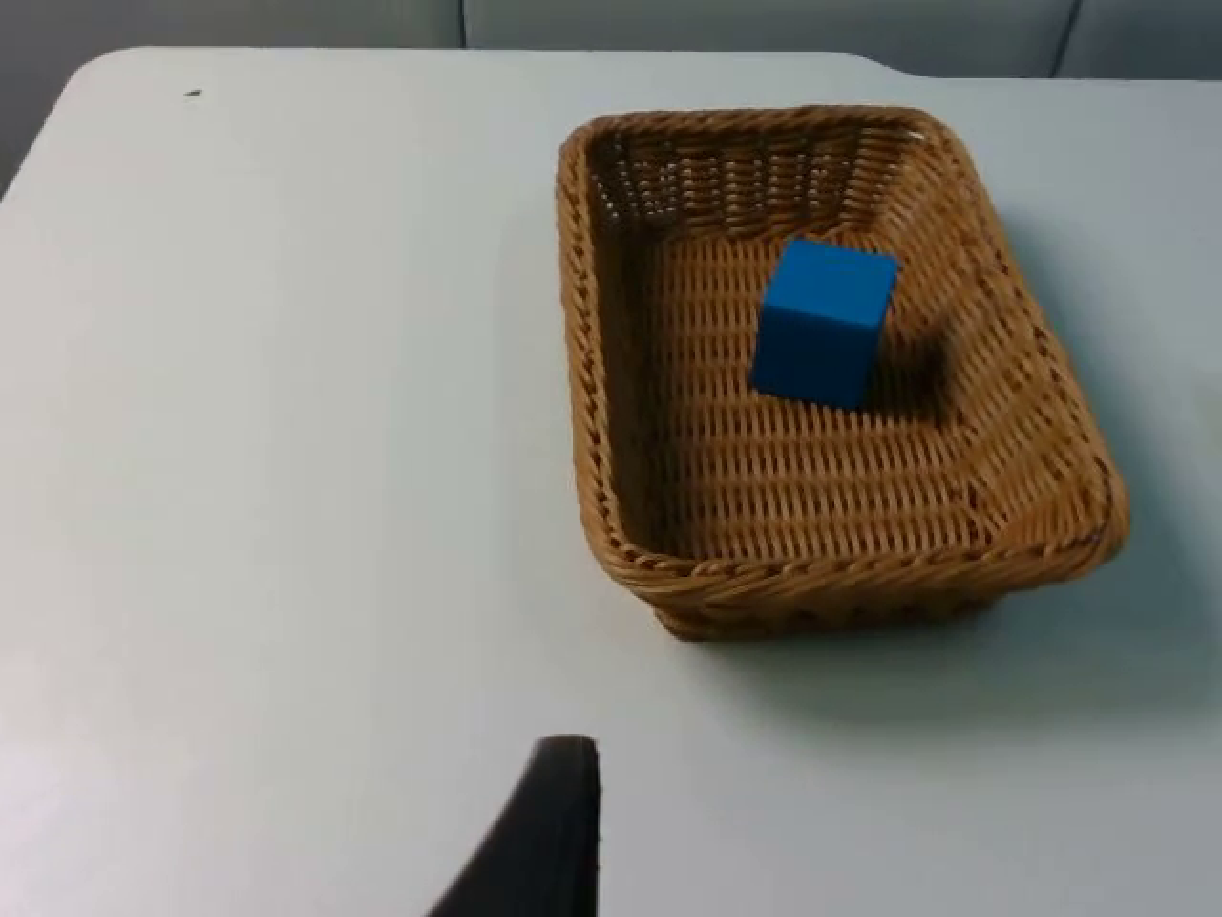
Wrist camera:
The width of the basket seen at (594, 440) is 20.0 centimeters.
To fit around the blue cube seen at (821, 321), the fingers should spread 5.2 centimeters.
